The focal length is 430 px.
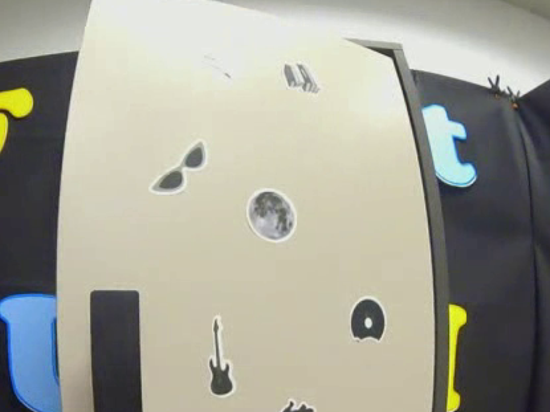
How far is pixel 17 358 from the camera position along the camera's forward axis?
74.5cm

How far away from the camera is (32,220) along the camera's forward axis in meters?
0.863

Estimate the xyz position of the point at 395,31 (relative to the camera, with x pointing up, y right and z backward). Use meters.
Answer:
(0.761, 0.449, -1.444)

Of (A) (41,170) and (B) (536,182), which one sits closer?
(A) (41,170)

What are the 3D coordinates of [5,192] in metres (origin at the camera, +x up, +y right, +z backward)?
(0.069, -0.611, -0.875)

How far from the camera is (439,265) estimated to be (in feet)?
1.491

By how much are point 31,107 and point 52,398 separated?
808 millimetres

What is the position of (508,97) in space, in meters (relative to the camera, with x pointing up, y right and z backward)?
(0.463, 0.772, -1.268)

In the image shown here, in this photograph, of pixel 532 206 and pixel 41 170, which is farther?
pixel 532 206

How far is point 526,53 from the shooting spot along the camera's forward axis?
156.4cm

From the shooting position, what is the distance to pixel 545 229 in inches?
42.90

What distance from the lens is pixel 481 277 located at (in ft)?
3.436

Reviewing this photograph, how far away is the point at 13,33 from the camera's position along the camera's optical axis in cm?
116.6

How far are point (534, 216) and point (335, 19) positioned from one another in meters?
0.978

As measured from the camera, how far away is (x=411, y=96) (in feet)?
1.693

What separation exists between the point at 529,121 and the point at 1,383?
1668 mm

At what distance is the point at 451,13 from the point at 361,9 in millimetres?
446

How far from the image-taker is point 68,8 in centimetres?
123.7

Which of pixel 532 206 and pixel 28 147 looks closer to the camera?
pixel 28 147

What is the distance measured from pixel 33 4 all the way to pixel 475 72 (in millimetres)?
1555

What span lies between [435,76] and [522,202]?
1.623 ft
